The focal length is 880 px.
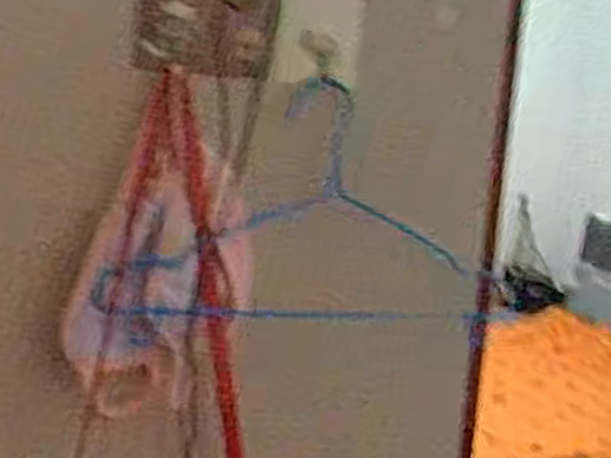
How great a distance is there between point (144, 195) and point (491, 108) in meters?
0.36

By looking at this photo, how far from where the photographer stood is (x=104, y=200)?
0.73 meters

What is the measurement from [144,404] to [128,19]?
1.040 ft

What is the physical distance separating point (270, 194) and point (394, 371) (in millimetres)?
277

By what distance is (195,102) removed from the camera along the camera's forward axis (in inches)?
28.29

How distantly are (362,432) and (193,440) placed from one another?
0.814ft

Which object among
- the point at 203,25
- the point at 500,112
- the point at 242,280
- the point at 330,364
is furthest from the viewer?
the point at 330,364

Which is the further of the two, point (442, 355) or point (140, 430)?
point (442, 355)

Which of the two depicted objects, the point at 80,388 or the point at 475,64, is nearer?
the point at 80,388

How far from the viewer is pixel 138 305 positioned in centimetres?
72.4

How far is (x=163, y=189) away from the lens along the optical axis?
0.72m

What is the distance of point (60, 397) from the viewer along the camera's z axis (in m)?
0.72

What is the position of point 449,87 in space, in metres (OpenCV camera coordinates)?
(0.147, -0.144, 0.897)

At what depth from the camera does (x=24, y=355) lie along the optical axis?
0.73m

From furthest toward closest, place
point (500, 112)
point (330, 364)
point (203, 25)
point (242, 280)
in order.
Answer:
point (330, 364) → point (500, 112) → point (242, 280) → point (203, 25)

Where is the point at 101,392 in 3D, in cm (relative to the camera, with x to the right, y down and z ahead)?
(-16.4, 13.1, 71.5)

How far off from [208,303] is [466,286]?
0.27 metres

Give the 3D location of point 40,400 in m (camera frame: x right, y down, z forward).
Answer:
(-0.214, 0.139, 0.723)

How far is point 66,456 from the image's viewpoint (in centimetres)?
70.8

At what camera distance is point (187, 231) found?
2.407 feet

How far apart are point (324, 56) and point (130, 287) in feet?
0.84

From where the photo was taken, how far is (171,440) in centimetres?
76.0
